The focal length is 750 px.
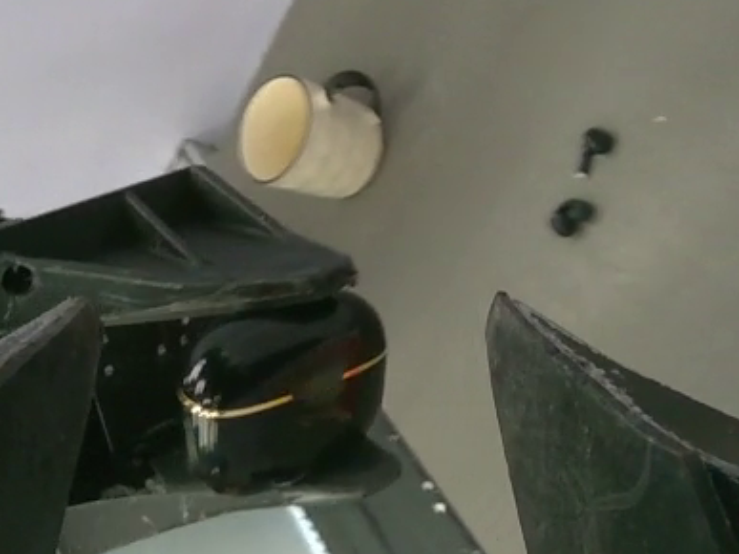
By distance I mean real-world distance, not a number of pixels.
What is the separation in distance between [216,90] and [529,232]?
444mm

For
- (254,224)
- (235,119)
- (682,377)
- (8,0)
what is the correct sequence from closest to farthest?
1. (254,224)
2. (682,377)
3. (8,0)
4. (235,119)

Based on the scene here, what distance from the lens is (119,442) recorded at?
0.732 feet

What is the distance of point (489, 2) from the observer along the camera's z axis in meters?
0.552

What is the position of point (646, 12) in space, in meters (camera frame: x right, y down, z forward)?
(0.173, -0.165, 0.466)

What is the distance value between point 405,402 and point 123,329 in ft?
1.218

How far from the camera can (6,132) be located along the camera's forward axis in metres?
0.714

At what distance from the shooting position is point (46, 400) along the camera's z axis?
0.115 m

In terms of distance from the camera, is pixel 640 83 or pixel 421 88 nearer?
pixel 640 83

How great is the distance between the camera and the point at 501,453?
509mm

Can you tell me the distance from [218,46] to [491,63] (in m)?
0.351

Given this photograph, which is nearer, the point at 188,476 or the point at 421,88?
the point at 188,476

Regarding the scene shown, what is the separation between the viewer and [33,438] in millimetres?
110

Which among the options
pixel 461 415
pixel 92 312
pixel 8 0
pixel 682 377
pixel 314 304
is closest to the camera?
pixel 92 312

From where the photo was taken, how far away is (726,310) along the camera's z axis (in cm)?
42.0

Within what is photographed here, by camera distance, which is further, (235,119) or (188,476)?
(235,119)

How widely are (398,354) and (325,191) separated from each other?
0.143m

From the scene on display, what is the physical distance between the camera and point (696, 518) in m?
0.076

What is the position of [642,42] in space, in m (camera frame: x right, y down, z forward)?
(0.169, -0.146, 0.466)

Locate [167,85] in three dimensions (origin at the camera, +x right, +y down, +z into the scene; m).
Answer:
(-0.216, -0.205, 0.774)

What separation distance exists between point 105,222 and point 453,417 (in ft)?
1.230

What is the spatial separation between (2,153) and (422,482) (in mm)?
523

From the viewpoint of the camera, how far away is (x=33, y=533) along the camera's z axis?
0.112m
